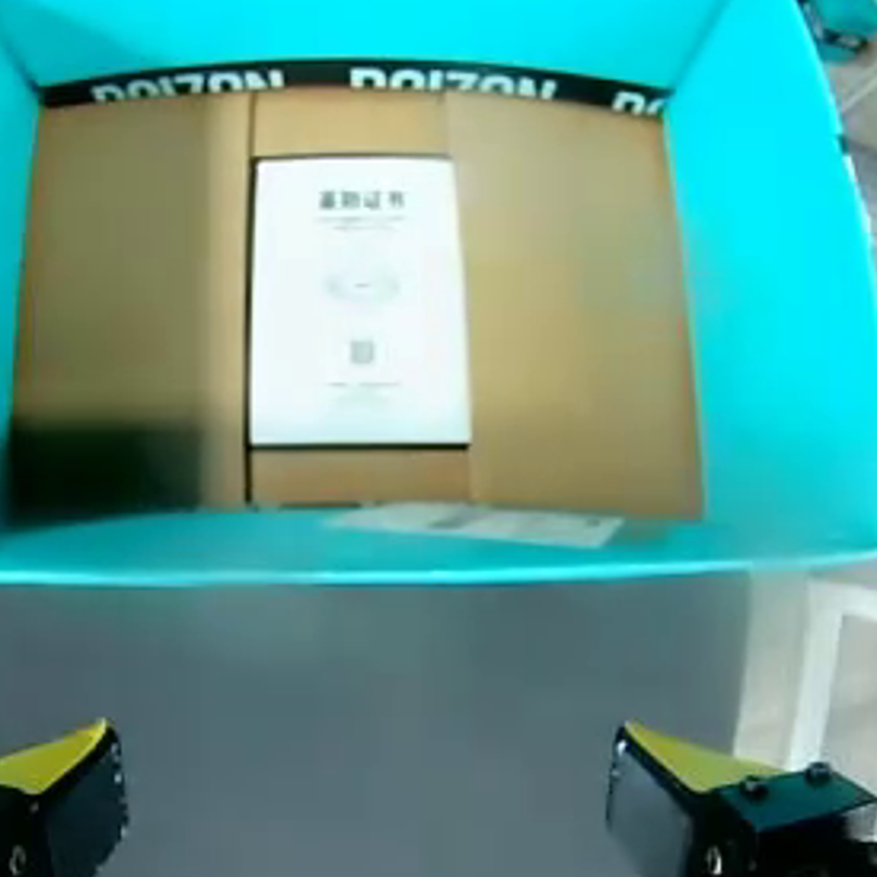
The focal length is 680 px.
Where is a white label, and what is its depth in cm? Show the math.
Location: (358, 323)
Opposite edges: (253, 301), (464, 301)
Apparent span = 464 - 253 = 211 px
Physical span ≈ 11.3 cm
Depth = focal length * physical span / apparent span = 680 * 11.3 / 211 = 36.4 cm
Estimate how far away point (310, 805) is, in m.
0.352
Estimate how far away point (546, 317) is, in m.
0.347
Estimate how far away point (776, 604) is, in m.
0.521
